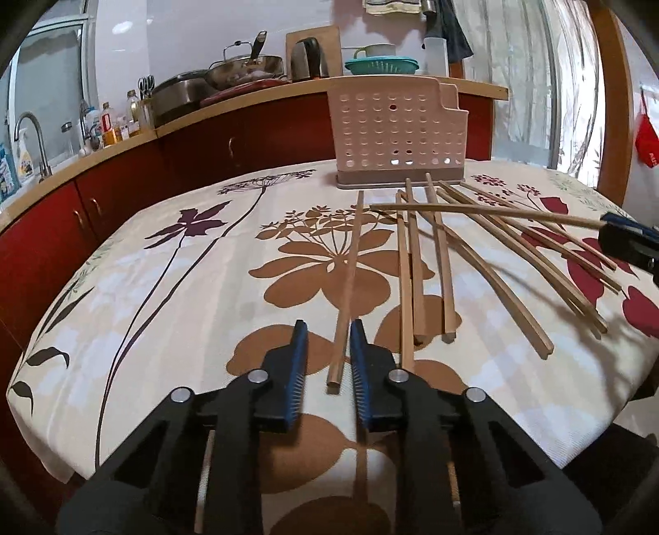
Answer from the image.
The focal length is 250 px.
1. Give a pixel on the perforated utensil holder, and its distance along the optical axis in m.
<393, 138>, 0.277 m
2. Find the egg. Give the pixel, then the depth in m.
No egg in view
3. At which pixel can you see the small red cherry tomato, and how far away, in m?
Not in frame
4. Distance, the spot at <363, 130> to the spot at <203, 76> in m?
Approx. 0.990 m
5. How far apart are the spot at <517, 172> and the spot at <381, 236> in real space, point to point in m?
Approx. 0.382 m
